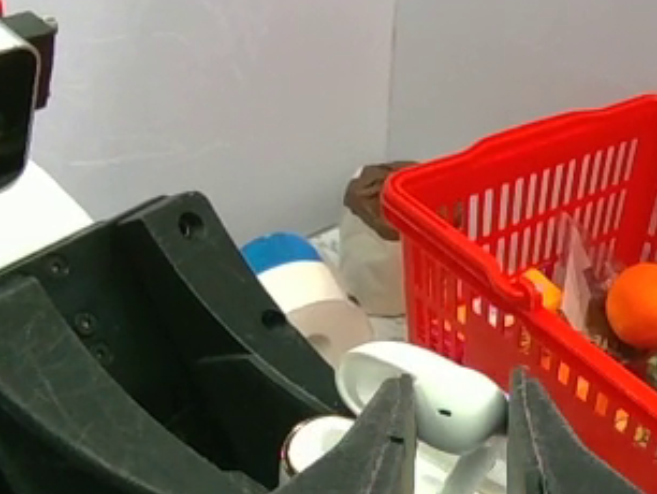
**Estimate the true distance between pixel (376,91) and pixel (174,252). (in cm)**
About 79.4 cm

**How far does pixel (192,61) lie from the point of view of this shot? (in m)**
About 0.812 m

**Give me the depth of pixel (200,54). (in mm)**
About 813 mm

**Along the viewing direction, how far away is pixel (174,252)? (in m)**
About 0.215 m

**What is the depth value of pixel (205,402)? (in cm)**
About 22.8 cm

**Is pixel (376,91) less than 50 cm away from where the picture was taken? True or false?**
False

